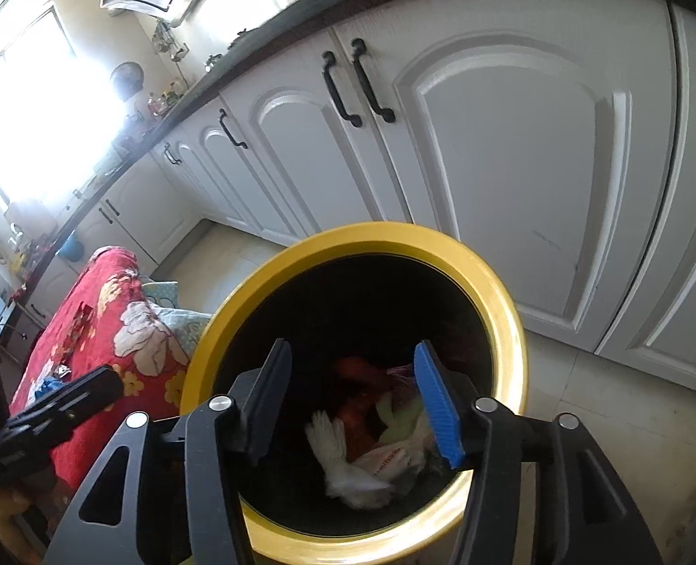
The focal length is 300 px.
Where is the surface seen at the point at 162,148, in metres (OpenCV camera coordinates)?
(-0.925, -0.657, 1.137)

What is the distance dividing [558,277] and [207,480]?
0.479m

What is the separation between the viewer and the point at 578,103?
0.177m

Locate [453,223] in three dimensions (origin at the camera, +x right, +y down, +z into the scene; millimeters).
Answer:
(170, -95, 448)

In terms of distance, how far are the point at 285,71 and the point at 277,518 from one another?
1.836 ft

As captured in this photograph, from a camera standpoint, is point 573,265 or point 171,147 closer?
point 573,265

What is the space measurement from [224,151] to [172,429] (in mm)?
878

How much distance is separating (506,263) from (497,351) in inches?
13.31

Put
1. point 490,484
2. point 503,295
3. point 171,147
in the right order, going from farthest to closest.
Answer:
point 171,147
point 503,295
point 490,484

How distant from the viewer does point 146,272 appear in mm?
1536

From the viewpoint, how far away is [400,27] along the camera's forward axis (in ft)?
0.753

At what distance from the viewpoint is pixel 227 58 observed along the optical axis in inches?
14.87

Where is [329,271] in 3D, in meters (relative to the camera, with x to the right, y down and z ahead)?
(-0.018, -0.010, 0.287)

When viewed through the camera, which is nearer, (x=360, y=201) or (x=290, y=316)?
(x=290, y=316)

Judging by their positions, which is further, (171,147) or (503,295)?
(171,147)

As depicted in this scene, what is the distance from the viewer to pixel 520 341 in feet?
0.453

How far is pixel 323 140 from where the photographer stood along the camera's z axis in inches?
18.84

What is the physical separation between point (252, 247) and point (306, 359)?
1099 mm

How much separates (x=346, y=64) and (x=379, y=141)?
13.1 cm

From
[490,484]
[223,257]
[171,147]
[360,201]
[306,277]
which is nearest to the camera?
[490,484]

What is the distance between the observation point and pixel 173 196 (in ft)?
4.972

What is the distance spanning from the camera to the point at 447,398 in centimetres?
7.9

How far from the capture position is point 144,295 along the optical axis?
1.023 feet
